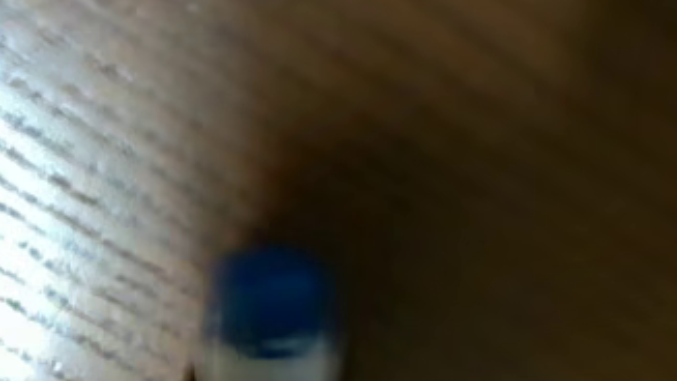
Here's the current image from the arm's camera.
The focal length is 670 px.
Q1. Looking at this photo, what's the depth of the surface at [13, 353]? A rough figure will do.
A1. roughly 9 cm

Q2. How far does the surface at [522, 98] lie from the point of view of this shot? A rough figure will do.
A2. roughly 9 cm

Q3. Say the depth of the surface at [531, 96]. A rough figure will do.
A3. roughly 9 cm

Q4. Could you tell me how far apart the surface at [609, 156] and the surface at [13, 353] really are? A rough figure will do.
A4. roughly 8 cm

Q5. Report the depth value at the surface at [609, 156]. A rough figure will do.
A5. roughly 9 cm

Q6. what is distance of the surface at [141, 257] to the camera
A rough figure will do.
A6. roughly 9 cm

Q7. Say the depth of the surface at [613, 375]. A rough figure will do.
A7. roughly 10 cm

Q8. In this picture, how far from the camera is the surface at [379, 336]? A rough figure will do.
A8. roughly 9 cm

